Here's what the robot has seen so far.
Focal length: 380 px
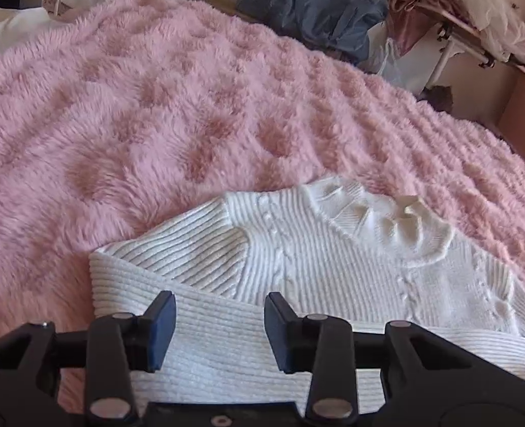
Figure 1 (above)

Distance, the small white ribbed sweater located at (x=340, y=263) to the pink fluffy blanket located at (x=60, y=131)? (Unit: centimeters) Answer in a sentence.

Between the small white ribbed sweater located at (x=340, y=263) and the pink fluffy blanket located at (x=60, y=131), the distance is 23.5 centimeters.

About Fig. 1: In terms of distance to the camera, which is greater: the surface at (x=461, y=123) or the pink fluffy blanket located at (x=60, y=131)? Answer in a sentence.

Ranking the surface at (x=461, y=123) and the pink fluffy blanket located at (x=60, y=131) by depth, the farther comes out as the surface at (x=461, y=123).

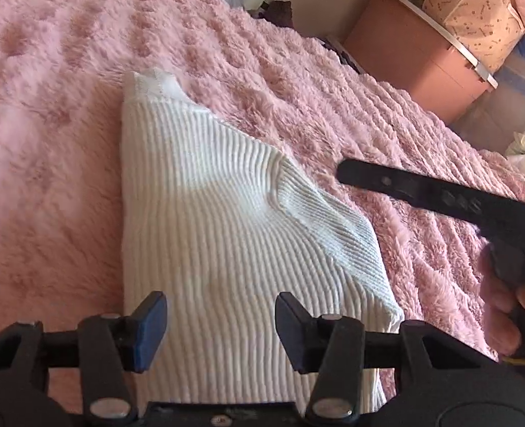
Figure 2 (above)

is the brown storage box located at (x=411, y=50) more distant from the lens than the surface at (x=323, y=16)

no

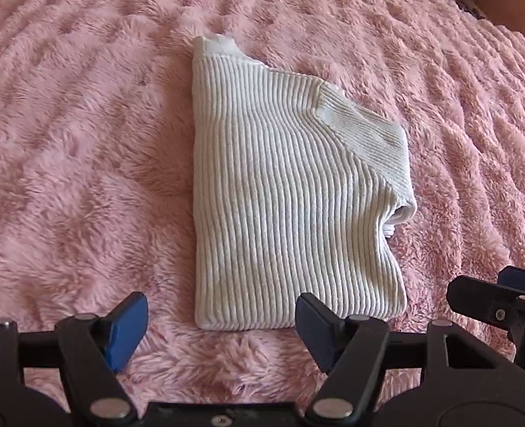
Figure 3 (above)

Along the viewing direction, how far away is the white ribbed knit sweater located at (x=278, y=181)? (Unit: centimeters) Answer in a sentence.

Measured from the camera, the white ribbed knit sweater located at (x=278, y=181) is 29.1 centimeters away.

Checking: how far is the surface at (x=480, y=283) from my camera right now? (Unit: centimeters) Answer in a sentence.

From the lens, the surface at (x=480, y=283) is about 15.5 centimeters away.

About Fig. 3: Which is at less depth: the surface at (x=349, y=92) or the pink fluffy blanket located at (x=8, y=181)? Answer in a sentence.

The nearer to the camera, of the surface at (x=349, y=92) and the pink fluffy blanket located at (x=8, y=181), is the pink fluffy blanket located at (x=8, y=181).

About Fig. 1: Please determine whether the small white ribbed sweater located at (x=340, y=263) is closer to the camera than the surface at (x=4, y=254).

no

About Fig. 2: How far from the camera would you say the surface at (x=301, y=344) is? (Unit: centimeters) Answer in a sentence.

The surface at (x=301, y=344) has a depth from the camera of 10.2 centimeters.

